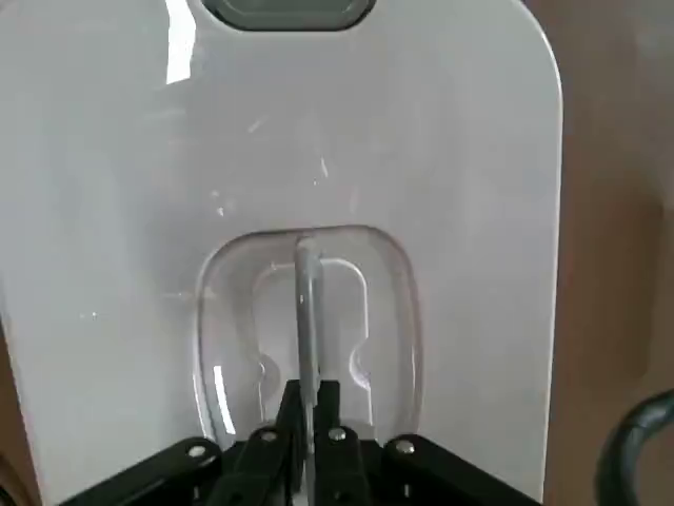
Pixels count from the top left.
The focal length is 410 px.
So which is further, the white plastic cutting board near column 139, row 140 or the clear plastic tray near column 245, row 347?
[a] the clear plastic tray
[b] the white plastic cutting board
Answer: [a]
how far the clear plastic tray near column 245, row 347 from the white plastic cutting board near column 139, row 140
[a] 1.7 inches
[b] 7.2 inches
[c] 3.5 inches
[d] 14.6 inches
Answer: [c]
